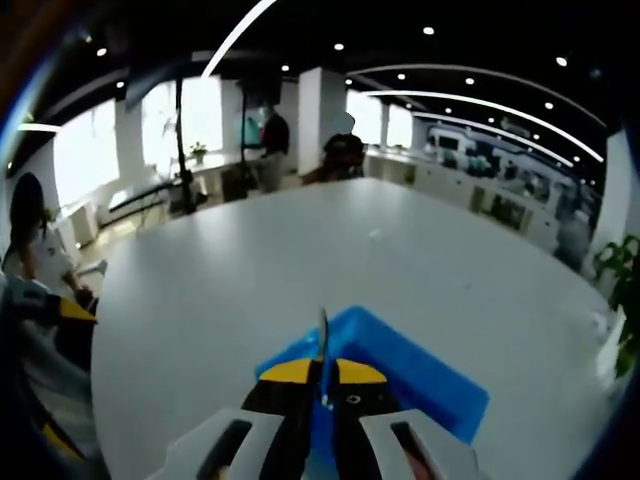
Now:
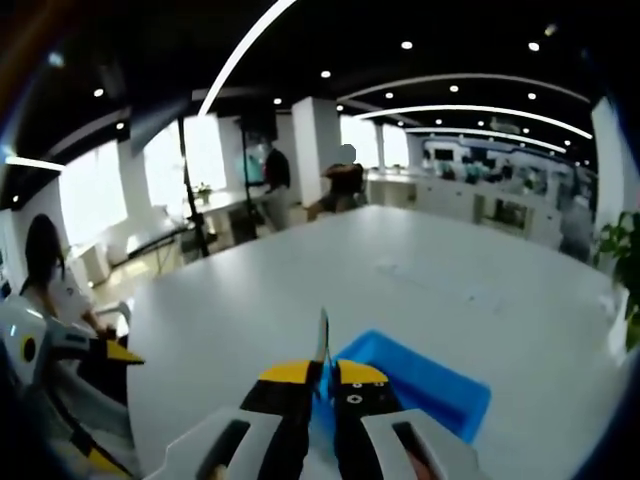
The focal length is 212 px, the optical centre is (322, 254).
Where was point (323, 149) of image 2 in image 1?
[326, 120]
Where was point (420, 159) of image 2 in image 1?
[423, 143]
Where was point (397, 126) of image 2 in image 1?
[405, 108]
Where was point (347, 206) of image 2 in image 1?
[343, 176]
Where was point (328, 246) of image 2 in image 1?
[319, 213]
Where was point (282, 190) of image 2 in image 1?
[279, 156]
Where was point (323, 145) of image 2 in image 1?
[326, 116]
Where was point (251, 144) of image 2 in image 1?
[252, 106]
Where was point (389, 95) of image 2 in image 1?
[401, 76]
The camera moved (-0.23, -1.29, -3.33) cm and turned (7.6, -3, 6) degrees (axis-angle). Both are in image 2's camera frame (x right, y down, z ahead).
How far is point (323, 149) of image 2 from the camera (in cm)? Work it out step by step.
Same point in image 1: (326, 120)
Lens distortion: too large to triangulate
Depth by eye ≈ 346.8 cm
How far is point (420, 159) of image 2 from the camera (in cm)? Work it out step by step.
Same point in image 1: (423, 143)
Lens distortion: too large to triangulate
Depth by eye ≈ 468.5 cm
